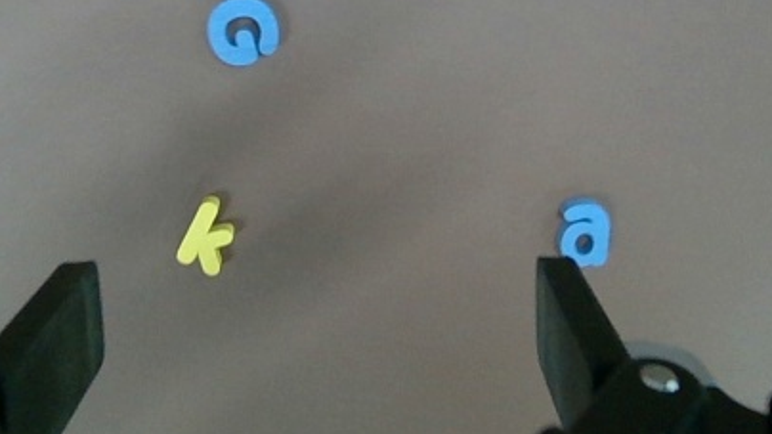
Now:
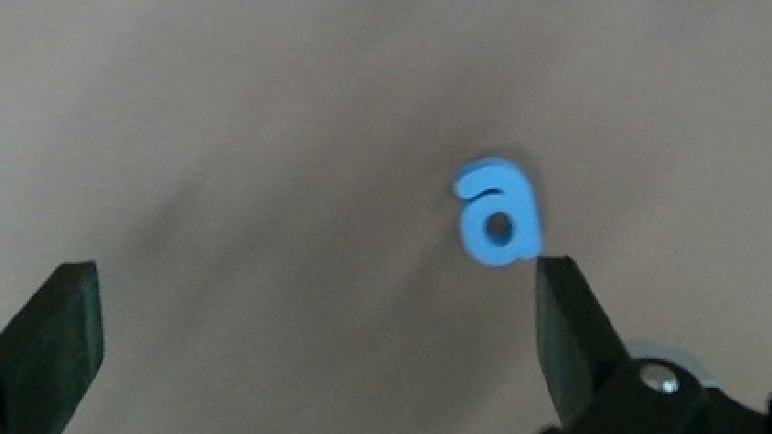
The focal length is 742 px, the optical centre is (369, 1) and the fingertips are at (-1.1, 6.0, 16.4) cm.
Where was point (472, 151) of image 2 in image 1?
[580, 192]
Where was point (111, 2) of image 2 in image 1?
[380, 55]
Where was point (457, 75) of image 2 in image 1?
[581, 144]
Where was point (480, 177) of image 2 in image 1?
[581, 209]
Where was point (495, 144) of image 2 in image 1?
[594, 191]
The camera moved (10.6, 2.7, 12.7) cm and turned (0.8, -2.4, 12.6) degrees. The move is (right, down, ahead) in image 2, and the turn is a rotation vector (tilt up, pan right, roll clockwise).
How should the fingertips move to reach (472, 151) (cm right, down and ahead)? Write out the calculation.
Match in image 1: (580, 192)
Lens distortion: small
Without the rotation = (580, 192) rotated by (-0.8, 2.4, -12.6) degrees = (653, 151)
Disparity in x = 653 − 472 = 181 px
Pixels from centre = 653 − 369 = 284 px
Depth = (focal length × move right − pixels from centre × move ahead) / disparity = (742 × 10.6 − 284 × 12.7) / 181 = (7865.2 − 3606.8) / 181 = 4258.4 / 181 = 23.5 cm
Right of the camera = (x − centre x) × depth / focal length = (472 − 369) × 23.5 / 742 = 3.3 cm
Down from the camera = (y − centre y) × depth / focal length = (151 − 1) × 23.5 / 742 = 4.8 cm
Offset = (right, down, depth) − fingertips = (3.3, 4.8, 23.5) − (-1.1, 6.0, 16.4) = (4.4, -1.2, 7.1) cm
Would closing now pinch that exact spot? no
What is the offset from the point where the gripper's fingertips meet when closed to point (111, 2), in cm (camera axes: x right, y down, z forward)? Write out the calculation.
Match in image 1: (380, 55)
Lens distortion: small
Without the rotation = (380, 55) rotated by (-0.8, 2.4, -12.6) degrees = (424, 58)
Disparity in x = 424 − 111 = 313 px
Pixels from centre = 424 − 369 = 55 px
Depth = (focal length × move right − pixels from centre × move ahead) / disparity = (742 × 10.6 − 55 × 12.7) / 313 = (7865.2 − 698.5) / 313 = 7166.7 / 313 = 22.9 cm
Right of the camera = (x − centre x) × depth / focal length = (111 − 369) × 22.9 / 742 = -8.0 cm
Down from the camera = (y − centre y) × depth / focal length = (2 − 1) × 22.9 / 742 = 0.0 cm
Offset = (right, down, depth) − fingertips = (-8.0, 0.0, 22.9) − (-1.1, 6.0, 16.4) = (-6.9, -6.0, 6.5) cm
Would closing now pinch that exact spot? no
